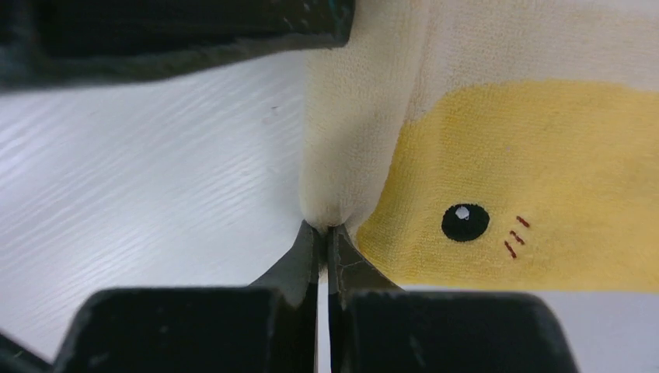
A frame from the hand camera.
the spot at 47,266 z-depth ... 0.161 metres
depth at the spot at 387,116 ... 0.126 metres
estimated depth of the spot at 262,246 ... 0.161 metres
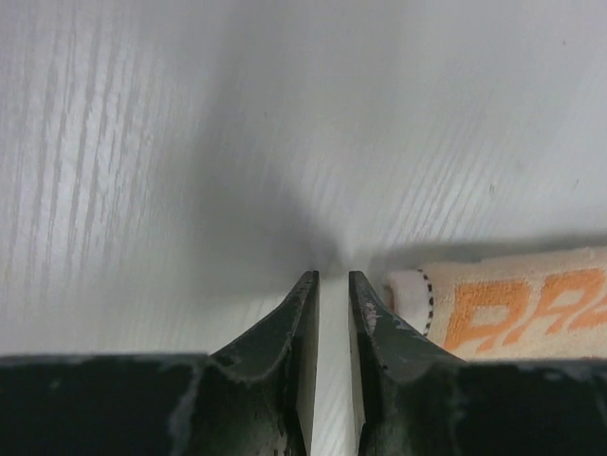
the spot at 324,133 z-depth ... 0.129 metres
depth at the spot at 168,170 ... 0.121 metres
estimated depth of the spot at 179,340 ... 0.142 metres
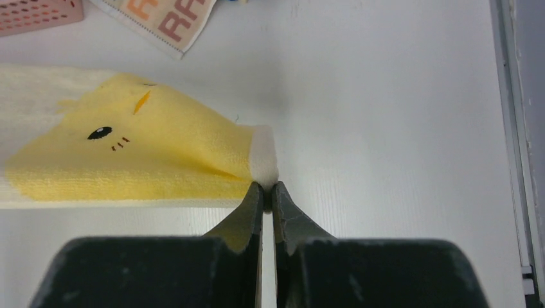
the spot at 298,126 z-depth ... 0.400 metres
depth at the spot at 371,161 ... 0.391 metres
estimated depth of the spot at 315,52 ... 0.398 metres
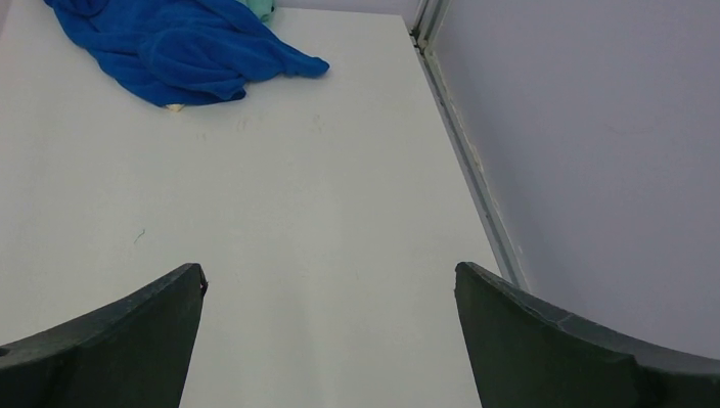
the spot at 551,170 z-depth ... 0.497 metres
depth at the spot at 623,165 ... 0.410 metres
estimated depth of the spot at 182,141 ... 0.484 metres
